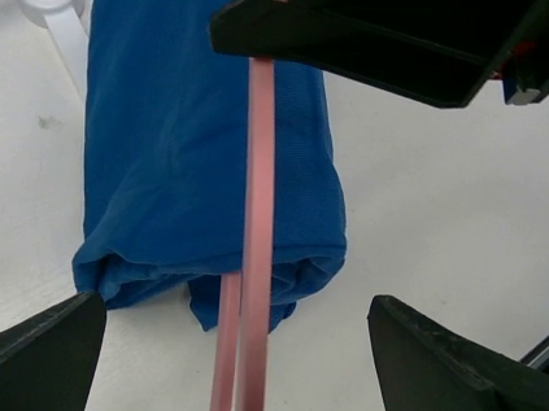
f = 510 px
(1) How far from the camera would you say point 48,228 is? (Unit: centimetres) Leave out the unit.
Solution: 43.7
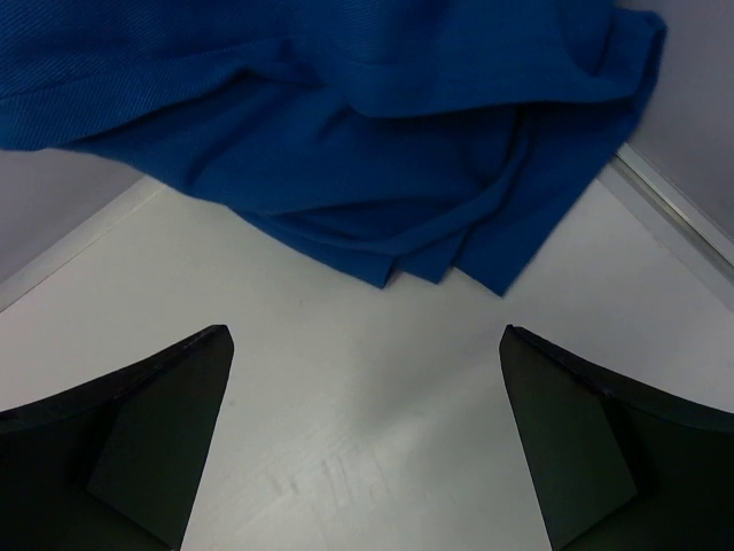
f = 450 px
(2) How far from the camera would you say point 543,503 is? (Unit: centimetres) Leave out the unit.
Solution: 11.4
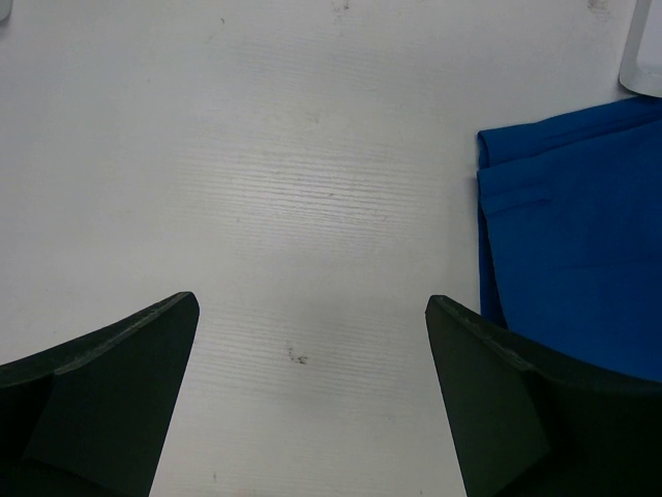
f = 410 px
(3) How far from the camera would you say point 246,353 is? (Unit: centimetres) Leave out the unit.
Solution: 31.6
